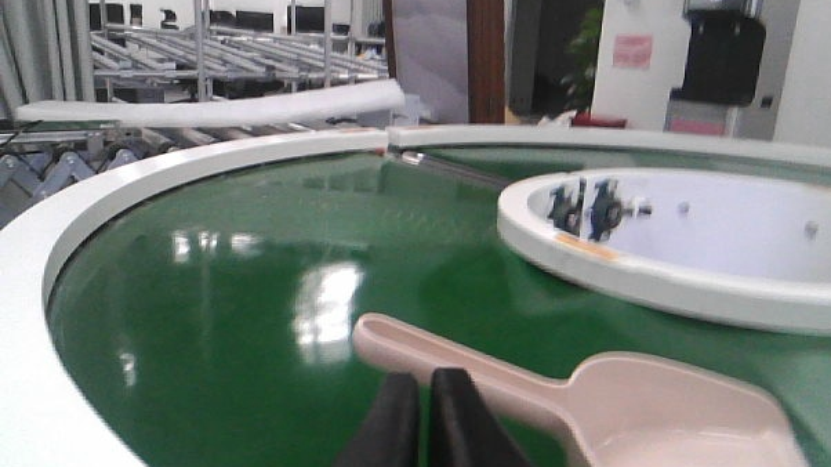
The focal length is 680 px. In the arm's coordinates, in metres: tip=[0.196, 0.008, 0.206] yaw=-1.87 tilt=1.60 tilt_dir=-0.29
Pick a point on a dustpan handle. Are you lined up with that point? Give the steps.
Dustpan handle: pixel (511, 379)
Where the gripper would land, going straight down: below the picture
Error right in the picture ≈ 0.057 m
Error up in the picture ≈ 0.225 m
Picture right, in the arm's axes = (cos(yaw), sin(yaw)) = (cos(-1.87), sin(-1.87)) = (-0.295, -0.956)
Picture up, in the arm's axes = (-sin(yaw), cos(yaw)) = (0.956, -0.295)
Move = error right × picture right + error up × picture up = 0.057 × (-0.295, -0.956) + 0.225 × (0.956, -0.295) = (0.198, -0.121) m
New position = tip + move = (0.196, 0.008) + (0.198, -0.121) = (0.394, -0.113) m
Distance to move = √(0.198² + (-0.121)²) = 0.232 m
Lined up (within 0.02 m)? 0.232 ≥ 0.02, so no
